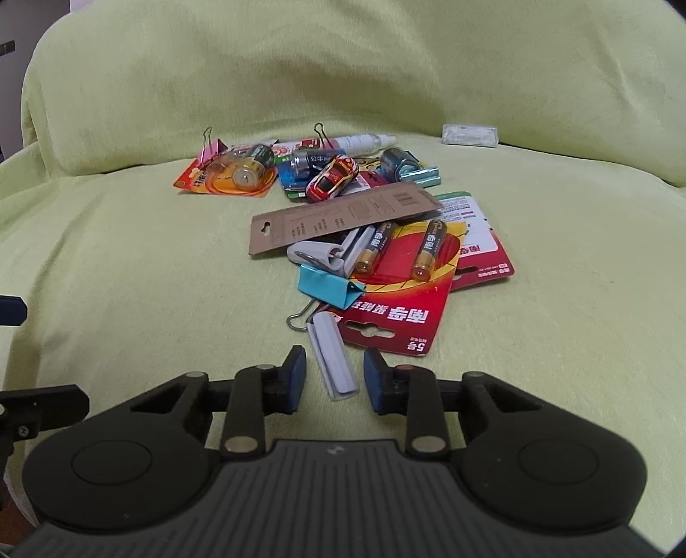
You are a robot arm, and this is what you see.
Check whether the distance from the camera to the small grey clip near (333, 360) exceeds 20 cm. no
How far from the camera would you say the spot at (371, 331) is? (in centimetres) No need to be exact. 18 cm
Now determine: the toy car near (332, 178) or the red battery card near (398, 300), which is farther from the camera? the toy car
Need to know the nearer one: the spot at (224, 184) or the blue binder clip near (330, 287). the blue binder clip near (330, 287)
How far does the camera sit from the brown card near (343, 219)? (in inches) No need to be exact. 10 in
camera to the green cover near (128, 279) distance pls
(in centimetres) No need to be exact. 22 cm
